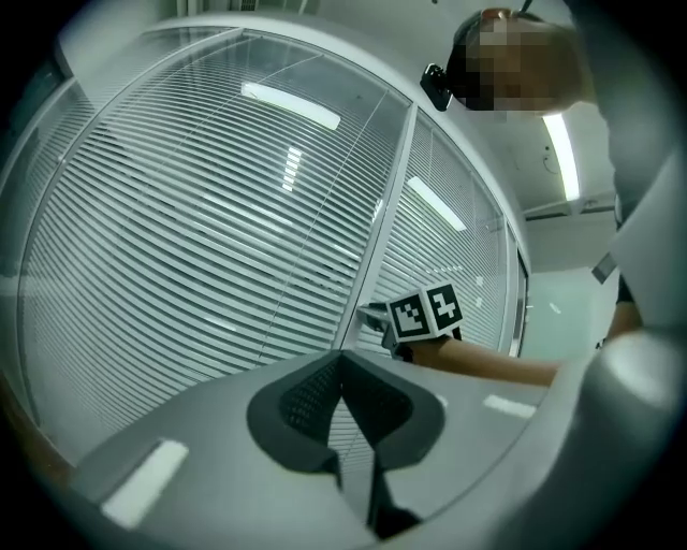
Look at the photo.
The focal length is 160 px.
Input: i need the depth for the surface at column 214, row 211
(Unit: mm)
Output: The camera is 280 mm from the surface at column 214, row 211.
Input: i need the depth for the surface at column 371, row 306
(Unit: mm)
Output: The camera is 365 mm from the surface at column 371, row 306.
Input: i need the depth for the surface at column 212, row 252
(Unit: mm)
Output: The camera is 276 mm from the surface at column 212, row 252.
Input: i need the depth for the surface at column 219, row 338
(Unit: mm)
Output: The camera is 263 mm from the surface at column 219, row 338.
